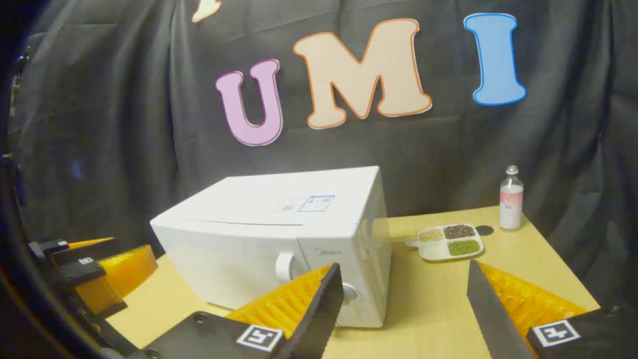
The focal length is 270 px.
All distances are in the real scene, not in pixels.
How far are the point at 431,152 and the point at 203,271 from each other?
0.63 metres

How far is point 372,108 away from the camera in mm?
664

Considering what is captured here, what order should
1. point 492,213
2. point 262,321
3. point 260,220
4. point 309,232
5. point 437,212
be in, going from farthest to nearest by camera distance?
point 437,212
point 492,213
point 260,220
point 309,232
point 262,321

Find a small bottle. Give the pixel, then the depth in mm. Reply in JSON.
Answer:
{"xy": [510, 201], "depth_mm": 483}

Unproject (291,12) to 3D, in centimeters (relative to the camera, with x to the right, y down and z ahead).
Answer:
(-12.9, -55.9, 65.3)

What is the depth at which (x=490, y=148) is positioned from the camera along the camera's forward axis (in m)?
0.59

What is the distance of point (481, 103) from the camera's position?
0.55m

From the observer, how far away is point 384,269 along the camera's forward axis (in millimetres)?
455

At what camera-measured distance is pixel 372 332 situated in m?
0.38

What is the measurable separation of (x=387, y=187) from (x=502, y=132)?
0.37 metres

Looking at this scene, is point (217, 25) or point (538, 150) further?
point (217, 25)

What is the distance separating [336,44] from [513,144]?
58.5 centimetres

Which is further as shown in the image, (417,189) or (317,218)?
(417,189)

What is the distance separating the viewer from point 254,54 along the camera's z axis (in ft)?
2.43

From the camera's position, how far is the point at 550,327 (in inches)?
1.88

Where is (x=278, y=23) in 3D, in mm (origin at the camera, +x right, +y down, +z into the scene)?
(-168, -529, 680)

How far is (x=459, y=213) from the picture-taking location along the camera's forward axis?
26.19 inches

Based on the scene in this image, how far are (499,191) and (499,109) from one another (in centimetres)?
27.2

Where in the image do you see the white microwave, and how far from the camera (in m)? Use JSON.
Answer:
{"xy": [269, 241], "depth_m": 0.340}
